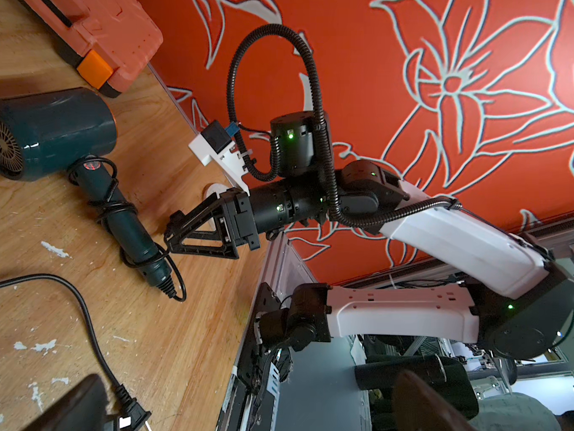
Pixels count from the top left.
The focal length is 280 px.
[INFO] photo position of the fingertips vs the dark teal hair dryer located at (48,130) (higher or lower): Lower.
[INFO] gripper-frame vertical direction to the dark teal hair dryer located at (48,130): Up.
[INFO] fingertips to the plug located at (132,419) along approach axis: 0.11 metres.
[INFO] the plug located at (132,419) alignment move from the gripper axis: Left by 0.12 metres, down by 0.21 metres.
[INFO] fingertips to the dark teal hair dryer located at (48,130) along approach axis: 0.22 metres.
